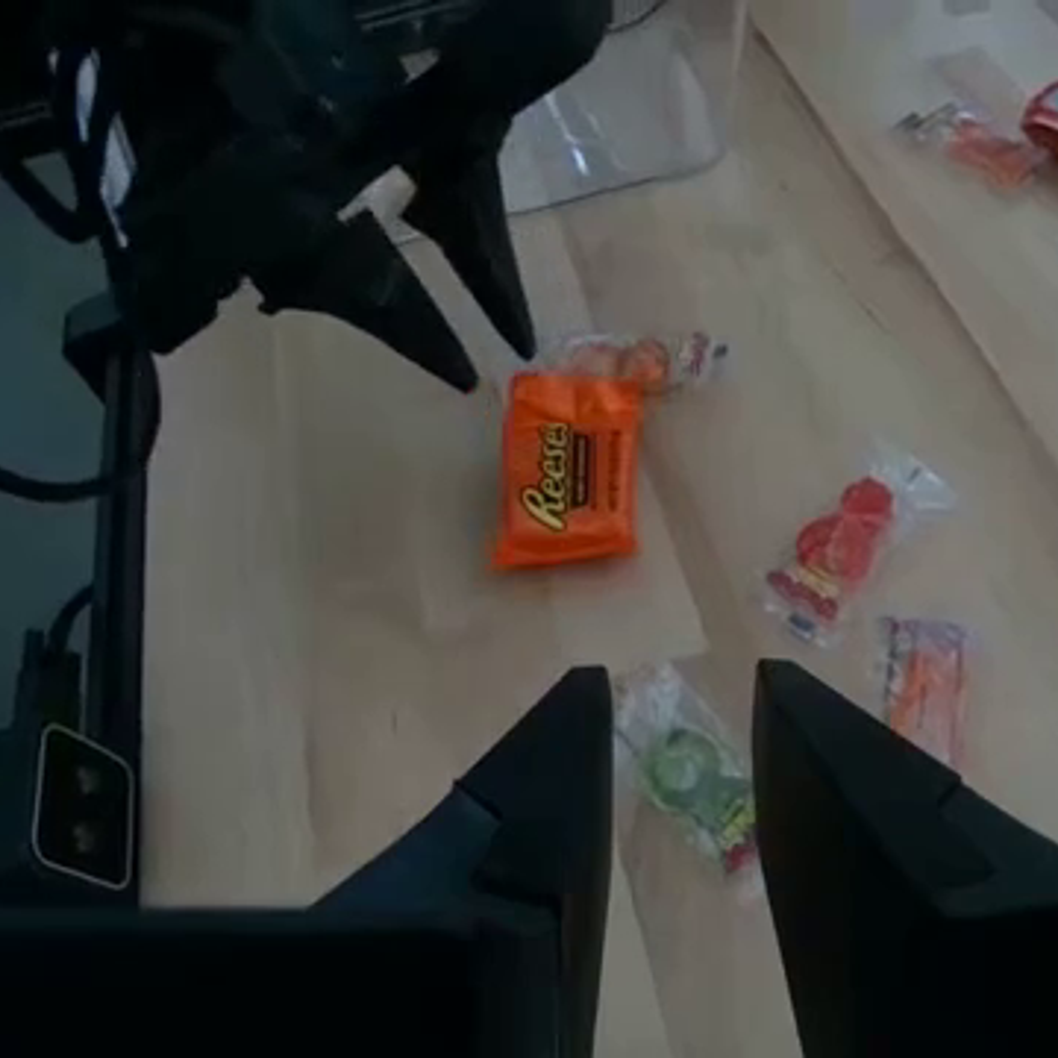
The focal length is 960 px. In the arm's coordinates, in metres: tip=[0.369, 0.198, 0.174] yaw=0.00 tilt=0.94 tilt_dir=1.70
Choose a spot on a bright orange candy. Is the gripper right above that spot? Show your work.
Bright orange candy: pixel (571, 424)
Going straight down, the gripper lands at: (725, 959)
Gap right in the image ≈ -0.040 m
Gap up in the image ≈ 0.180 m
Image right, in the arm's axes = (cos(yaw), sin(yaw)) = (cos(0.00), sin(0.00)) = (1.000, 0.000)
Image up, in the arm's axes = (-sin(yaw), cos(yaw)) = (0.000, 1.000)
Move = gap right · image right + gap up · image up = -0.040 · (1.000, 0.000) + 0.180 · (0.000, 1.000) = (-0.040, 0.180) m
Goal = tip + move = (0.369, 0.198) + (-0.040, 0.180) = (0.329, 0.378) m
Distance to move = √((-0.040)² + 0.180²) = 0.184 m
Lined up (within 0.02 m)? 0.184 ≥ 0.02, so no
